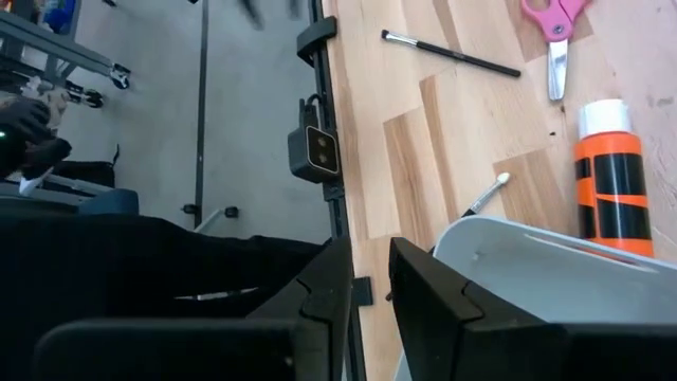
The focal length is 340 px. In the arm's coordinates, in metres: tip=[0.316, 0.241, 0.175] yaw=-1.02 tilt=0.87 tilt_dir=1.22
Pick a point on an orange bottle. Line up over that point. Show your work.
Orange bottle: at (615, 225)
Spot straight below the gripper: (501, 275)
Gap right in the image ≈ 0.070 m
Gap up in the image ≈ 0.024 m
Image right, in the arm's axes = (cos(yaw), sin(yaw)) = (cos(-1.02), sin(-1.02)) = (0.523, -0.852)
Image up, in the arm's axes = (-sin(yaw), cos(yaw)) = (0.852, 0.523)
Move = gap right · image right + gap up · image up = 0.070 · (0.523, -0.852) + 0.024 · (0.852, 0.523) = (0.057, -0.047) m
Goal = tip + move = (0.316, 0.241) + (0.057, -0.047) = (0.373, 0.194) m
Length of the move = √(0.057² + (-0.047)²) = 0.074 m
Lined up already (within 0.02 m)? 0.074 ≥ 0.02, so no
